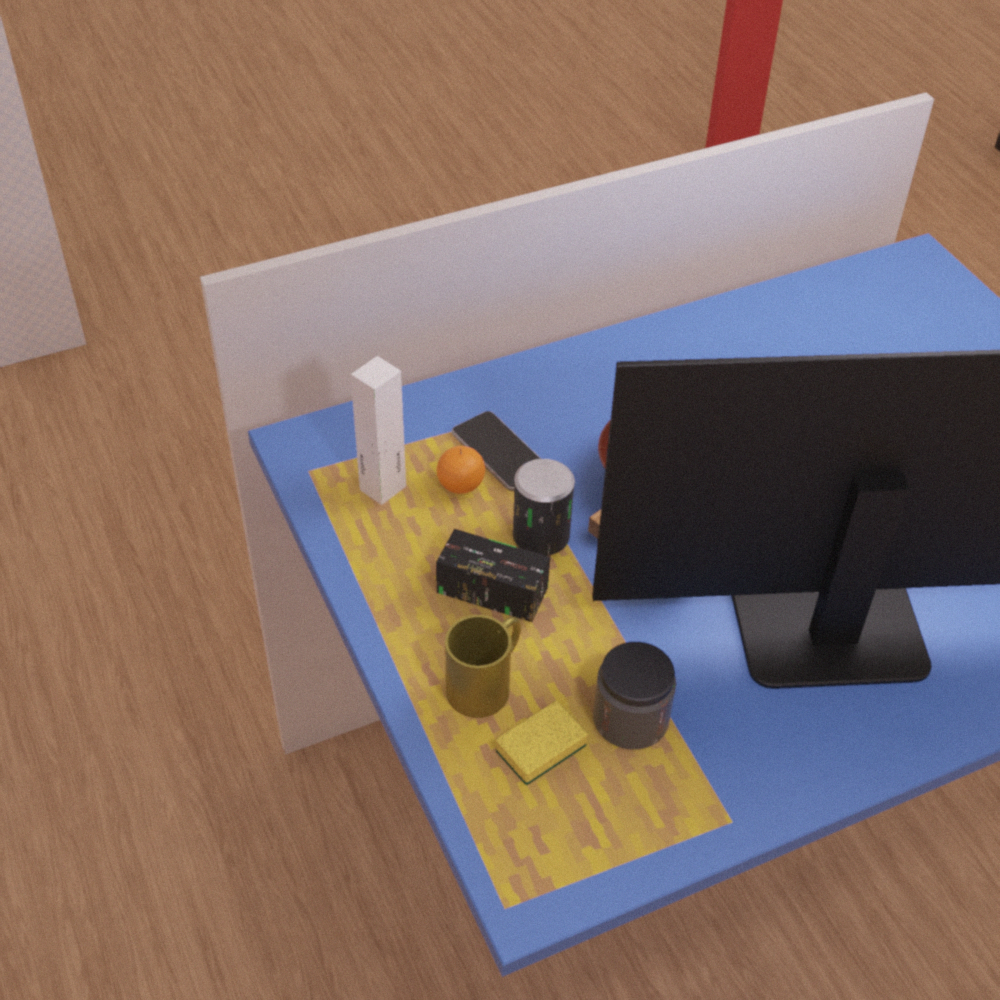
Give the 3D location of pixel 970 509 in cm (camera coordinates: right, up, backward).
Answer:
(52.4, -1.1, -155.4)

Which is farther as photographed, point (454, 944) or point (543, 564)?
point (454, 944)

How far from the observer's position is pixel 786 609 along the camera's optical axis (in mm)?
1715

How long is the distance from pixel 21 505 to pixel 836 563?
2.076 m

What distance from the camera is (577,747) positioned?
1.572 meters

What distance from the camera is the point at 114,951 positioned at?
237.7 cm

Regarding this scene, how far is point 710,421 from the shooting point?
142.6 centimetres

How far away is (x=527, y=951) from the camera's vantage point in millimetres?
1419

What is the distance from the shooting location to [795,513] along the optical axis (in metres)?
1.539

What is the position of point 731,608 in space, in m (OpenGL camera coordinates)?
(0.287, -0.134, -1.728)

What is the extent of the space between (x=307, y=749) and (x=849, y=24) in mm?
3195

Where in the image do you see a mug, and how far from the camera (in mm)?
(479, 649), 1632 mm

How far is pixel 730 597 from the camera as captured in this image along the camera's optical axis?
68.48 inches

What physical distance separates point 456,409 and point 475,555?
32.9cm

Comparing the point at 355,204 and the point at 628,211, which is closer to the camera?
the point at 628,211

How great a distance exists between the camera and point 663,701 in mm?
1532

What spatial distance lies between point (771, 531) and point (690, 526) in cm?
9.4

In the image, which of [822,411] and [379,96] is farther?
[379,96]

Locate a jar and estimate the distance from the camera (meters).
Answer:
[634,695], 1.517 meters
